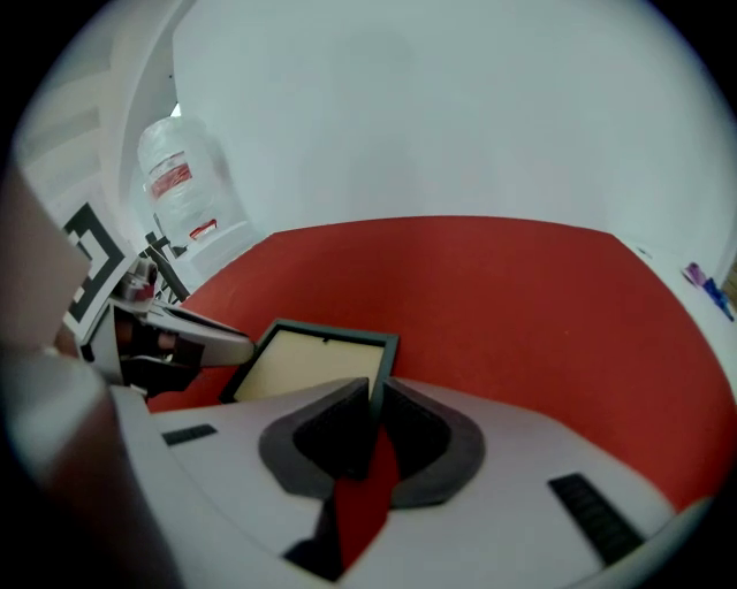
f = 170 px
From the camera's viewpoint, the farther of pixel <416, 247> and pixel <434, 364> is pixel <416, 247>.
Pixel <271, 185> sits 51 centimeters from the camera.
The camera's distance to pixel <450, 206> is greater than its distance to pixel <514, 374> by 29 centimeters.
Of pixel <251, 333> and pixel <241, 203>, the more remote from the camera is pixel <241, 203>.
